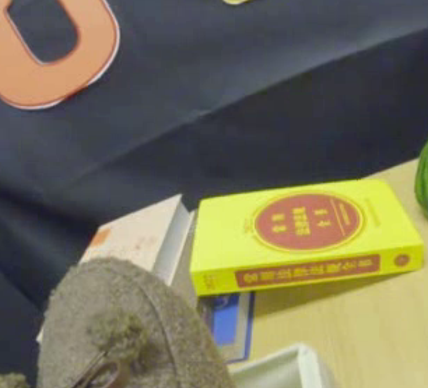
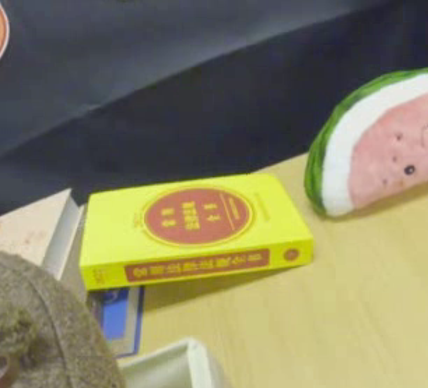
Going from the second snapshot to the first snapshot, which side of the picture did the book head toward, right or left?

right

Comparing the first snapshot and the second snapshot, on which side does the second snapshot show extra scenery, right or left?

right

